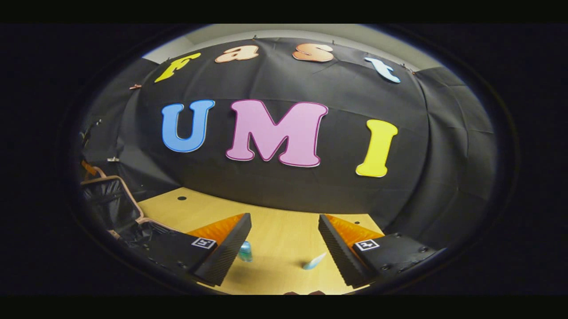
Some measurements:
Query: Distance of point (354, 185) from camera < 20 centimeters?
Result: No.
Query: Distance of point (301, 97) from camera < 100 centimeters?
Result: Yes.
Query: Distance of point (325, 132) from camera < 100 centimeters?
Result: Yes.
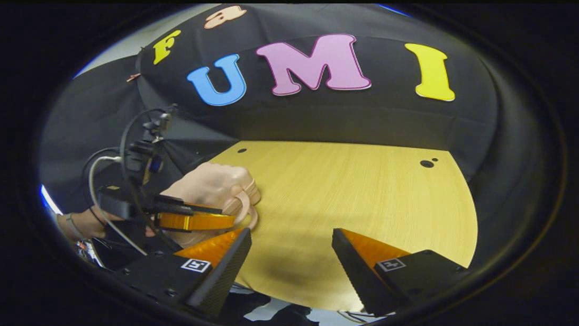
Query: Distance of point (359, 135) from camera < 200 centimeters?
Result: Yes.
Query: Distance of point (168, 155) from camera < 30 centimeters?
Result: No.
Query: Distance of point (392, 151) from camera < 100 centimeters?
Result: Yes.
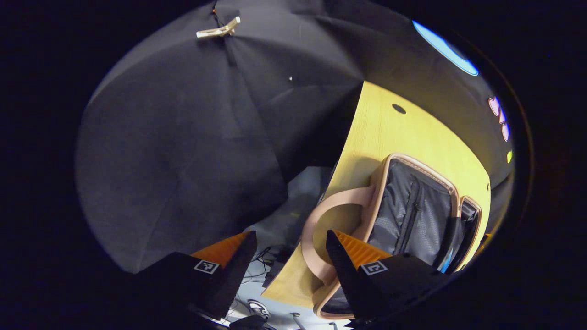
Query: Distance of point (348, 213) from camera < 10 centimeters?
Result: No.
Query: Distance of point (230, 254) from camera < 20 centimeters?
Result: Yes.
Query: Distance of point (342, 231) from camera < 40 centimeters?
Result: Yes.
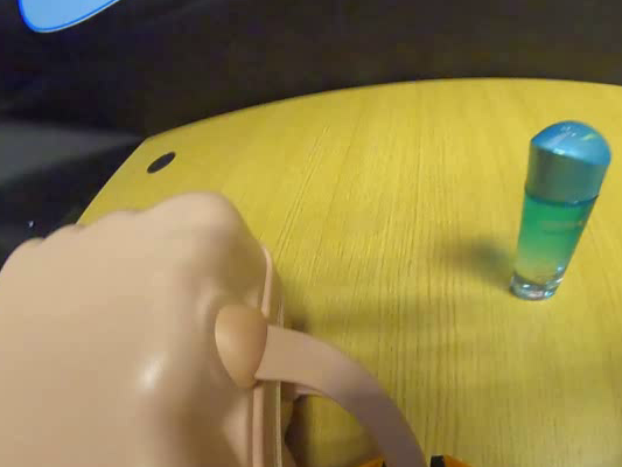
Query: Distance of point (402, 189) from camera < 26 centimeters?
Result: No.
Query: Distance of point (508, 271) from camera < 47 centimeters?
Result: Yes.
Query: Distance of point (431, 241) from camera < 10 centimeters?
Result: No.
